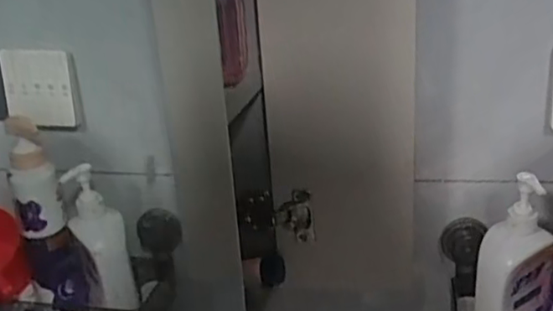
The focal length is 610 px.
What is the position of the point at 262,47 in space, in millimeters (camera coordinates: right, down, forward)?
(-13, -108, 620)

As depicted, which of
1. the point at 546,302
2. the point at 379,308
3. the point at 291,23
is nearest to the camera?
the point at 291,23

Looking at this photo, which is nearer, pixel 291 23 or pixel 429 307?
pixel 291 23

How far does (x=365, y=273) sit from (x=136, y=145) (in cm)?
35.0

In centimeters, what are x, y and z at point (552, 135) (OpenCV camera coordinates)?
(28.6, -2.1, 62.2)

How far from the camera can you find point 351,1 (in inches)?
22.38

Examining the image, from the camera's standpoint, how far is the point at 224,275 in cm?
78.9

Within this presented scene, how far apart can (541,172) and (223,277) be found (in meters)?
0.407

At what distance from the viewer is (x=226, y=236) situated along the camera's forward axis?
2.468ft

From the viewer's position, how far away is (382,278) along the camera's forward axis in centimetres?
68.8

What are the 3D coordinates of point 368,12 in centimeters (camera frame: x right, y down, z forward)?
(9.1, -14.1, 61.2)

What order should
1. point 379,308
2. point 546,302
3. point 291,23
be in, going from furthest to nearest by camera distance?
point 379,308 > point 546,302 > point 291,23

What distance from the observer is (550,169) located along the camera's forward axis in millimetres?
636

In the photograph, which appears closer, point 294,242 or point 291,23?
point 291,23

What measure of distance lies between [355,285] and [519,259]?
0.185m

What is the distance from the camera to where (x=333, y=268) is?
0.669m

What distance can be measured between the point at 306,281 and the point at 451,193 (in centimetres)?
18.7

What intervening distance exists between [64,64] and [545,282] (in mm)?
585

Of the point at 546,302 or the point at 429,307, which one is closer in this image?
the point at 546,302

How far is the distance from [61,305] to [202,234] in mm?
181

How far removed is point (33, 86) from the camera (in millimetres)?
746

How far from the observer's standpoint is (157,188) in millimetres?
756

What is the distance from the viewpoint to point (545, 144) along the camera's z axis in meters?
0.635
